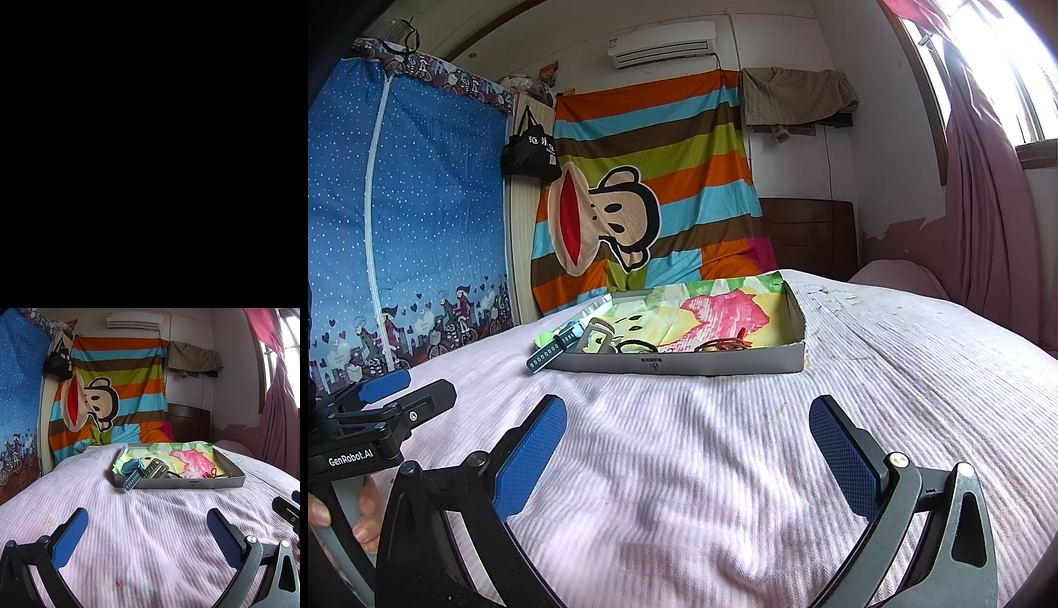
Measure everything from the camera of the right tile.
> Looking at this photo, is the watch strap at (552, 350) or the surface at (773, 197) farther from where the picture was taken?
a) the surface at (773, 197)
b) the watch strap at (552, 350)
a)
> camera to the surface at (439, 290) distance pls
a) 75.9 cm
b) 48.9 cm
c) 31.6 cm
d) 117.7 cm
a)
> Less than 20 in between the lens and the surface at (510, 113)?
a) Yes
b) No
b)
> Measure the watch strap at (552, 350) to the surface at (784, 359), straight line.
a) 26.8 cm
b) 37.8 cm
a)
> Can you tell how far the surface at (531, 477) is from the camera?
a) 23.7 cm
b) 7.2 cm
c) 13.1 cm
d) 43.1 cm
b)
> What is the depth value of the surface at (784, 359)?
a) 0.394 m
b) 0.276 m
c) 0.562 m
b)
